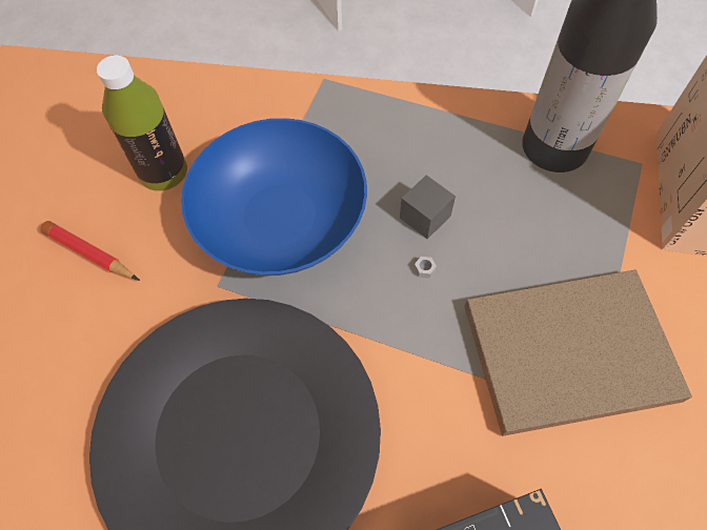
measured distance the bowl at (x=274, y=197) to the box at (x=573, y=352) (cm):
34.9
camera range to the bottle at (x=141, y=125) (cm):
61.3
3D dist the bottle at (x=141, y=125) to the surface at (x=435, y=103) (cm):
34.4
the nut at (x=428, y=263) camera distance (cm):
65.5
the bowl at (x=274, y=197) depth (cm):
69.6
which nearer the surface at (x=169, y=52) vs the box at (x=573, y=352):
box at (x=573, y=352)
